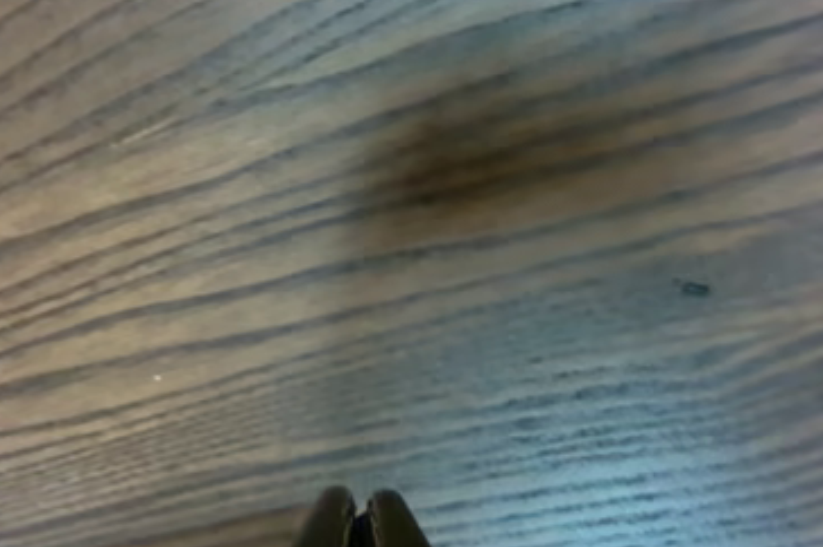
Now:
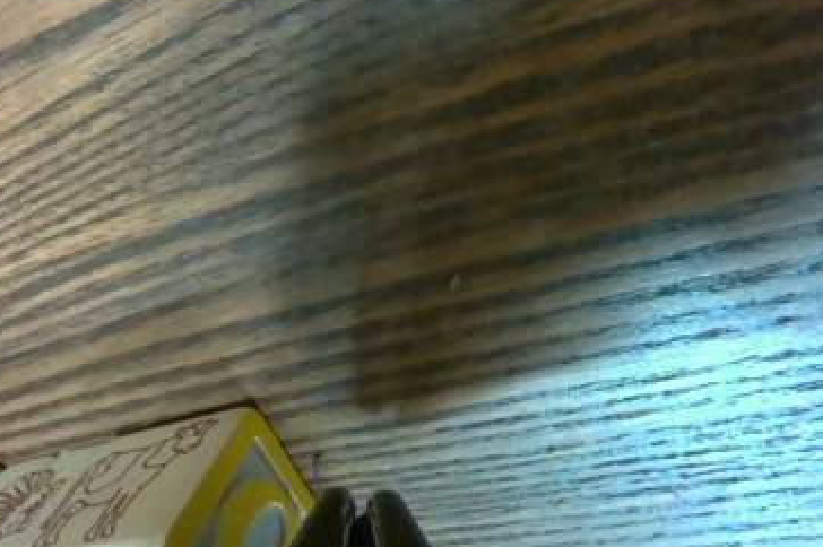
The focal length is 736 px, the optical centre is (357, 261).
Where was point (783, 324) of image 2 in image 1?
[669, 545]
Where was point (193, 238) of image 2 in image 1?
[308, 466]
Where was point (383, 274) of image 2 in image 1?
[432, 499]
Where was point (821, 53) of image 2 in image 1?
[682, 401]
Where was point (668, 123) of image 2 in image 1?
[606, 428]
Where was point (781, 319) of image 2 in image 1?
[668, 542]
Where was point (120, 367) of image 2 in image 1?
out of view
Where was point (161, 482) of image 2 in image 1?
out of view
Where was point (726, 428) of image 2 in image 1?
out of view
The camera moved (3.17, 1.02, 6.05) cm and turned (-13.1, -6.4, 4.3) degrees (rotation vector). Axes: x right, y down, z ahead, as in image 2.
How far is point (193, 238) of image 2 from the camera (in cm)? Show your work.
In image 1: (308, 466)
Lens distortion: small
Without the rotation = (308, 466) rotated by (13.1, 6.4, -4.3) degrees = (400, 293)
Disparity in x = 400 - 193 = 207 px
Pixels from centre = 400 - 357 = 43 px
Depth = (focal length * move right - pixels from centre * move ahead) / disparity = (736 * 3.17 - 43 * 6.05) / 207 = (2333.12 - 260.15) / 207 = 2072.97 / 207 = 10.0 cm
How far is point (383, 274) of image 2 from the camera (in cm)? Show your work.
In image 1: (432, 499)
Lens distortion: small
Without the rotation = (432, 499) rotated by (13.1, 6.4, -4.3) degrees = (522, 317)
Disparity in x = 522 - 383 = 139 px
Pixels from centre = 522 - 357 = 165 px
Depth = (focal length * move right - pixels from centre * move ahead) / disparity = (736 * 3.17 - 165 * 6.05) / 139 = (2333.12 - 998.25) / 139 = 1334.87 / 139 = 9.6 cm
